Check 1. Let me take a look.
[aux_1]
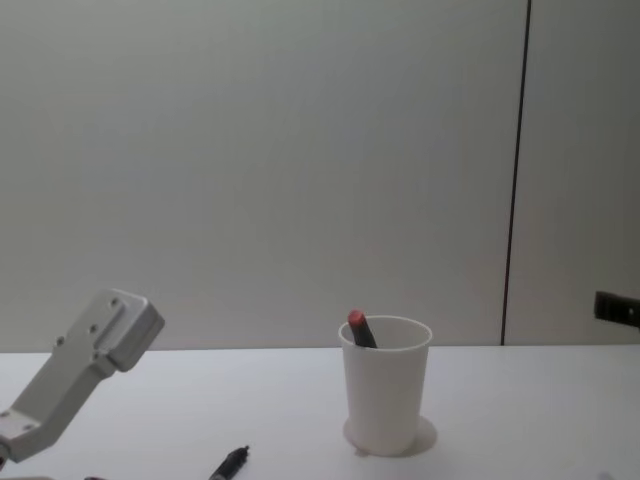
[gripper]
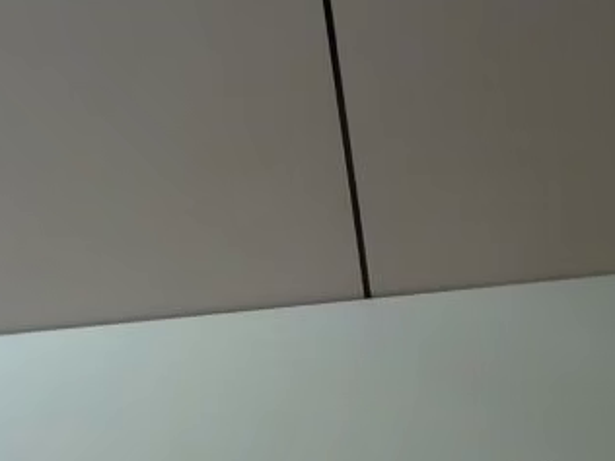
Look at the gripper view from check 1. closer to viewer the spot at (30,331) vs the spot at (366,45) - the spot at (366,45)
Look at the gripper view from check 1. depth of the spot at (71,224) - 52.6 cm
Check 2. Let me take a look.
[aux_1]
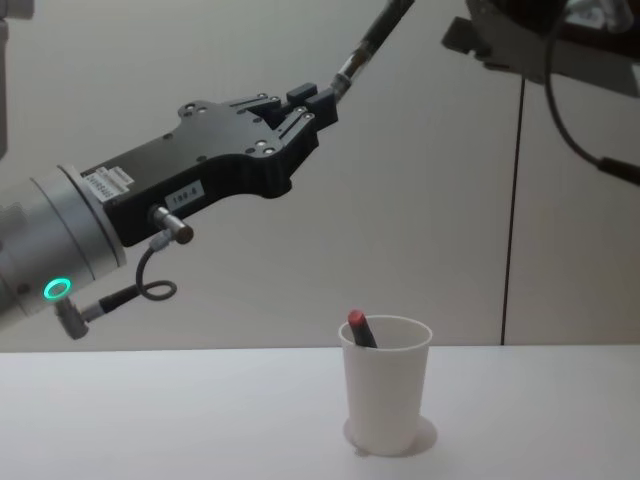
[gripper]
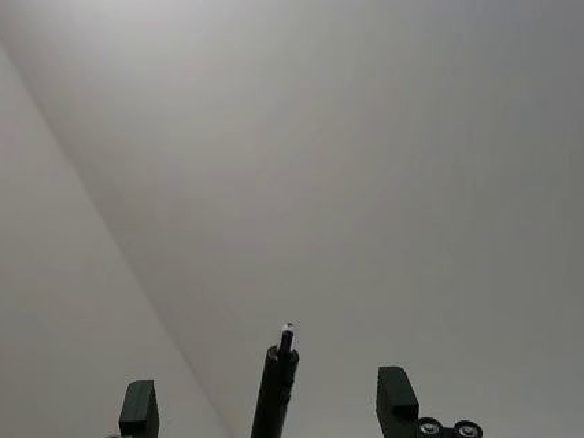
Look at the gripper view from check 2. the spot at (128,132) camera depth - 77.2 cm
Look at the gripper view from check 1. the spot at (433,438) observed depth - 43.3 cm
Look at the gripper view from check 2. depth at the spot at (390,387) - 16.8 cm
